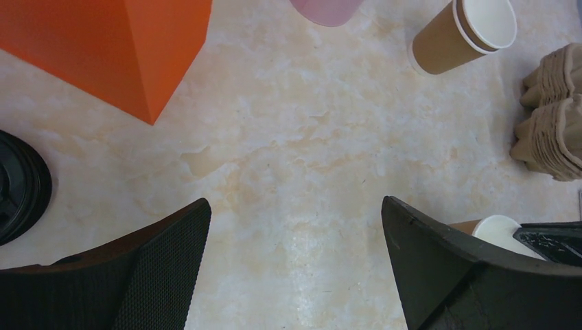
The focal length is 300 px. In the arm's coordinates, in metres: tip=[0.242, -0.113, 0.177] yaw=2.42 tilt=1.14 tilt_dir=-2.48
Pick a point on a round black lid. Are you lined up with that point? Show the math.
Round black lid: pixel (21, 186)
Where the gripper would land if lowered vertically: (233, 219)
Error right in the picture ≈ -0.158 m
Error up in the picture ≈ 0.016 m
Picture right, in the arm's axes = (cos(yaw), sin(yaw)) = (cos(2.42), sin(2.42)) = (-0.751, 0.661)
Picture up, in the arm's axes = (-sin(yaw), cos(yaw)) = (-0.661, -0.751)
Move = error right × picture right + error up × picture up = -0.158 × (-0.751, 0.661) + 0.016 × (-0.661, -0.751) = (0.108, -0.116) m
Goal = tip + move = (0.242, -0.113) + (0.108, -0.116) = (0.350, -0.229) m
Length of the move = √(0.108² + (-0.116)²) = 0.158 m
Lined up (within 0.02 m)? 0.158 ≥ 0.02, so no
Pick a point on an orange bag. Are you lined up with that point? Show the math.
Orange bag: pixel (123, 48)
Where the gripper would land if lowered vertically: (233, 219)
Error right in the picture ≈ -0.091 m
Error up in the picture ≈ 0.084 m
Picture right, in the arm's axes = (cos(yaw), sin(yaw)) = (cos(2.42), sin(2.42)) = (-0.751, 0.661)
Picture up, in the arm's axes = (-sin(yaw), cos(yaw)) = (-0.661, -0.751)
Move = error right × picture right + error up × picture up = -0.091 × (-0.751, 0.661) + 0.084 × (-0.661, -0.751) = (0.013, -0.123) m
Goal = tip + move = (0.242, -0.113) + (0.013, -0.123) = (0.255, -0.236) m
Length of the move = √(0.013² + (-0.123)²) = 0.124 m
Lined up (within 0.02 m)? 0.124 ≥ 0.02, so no
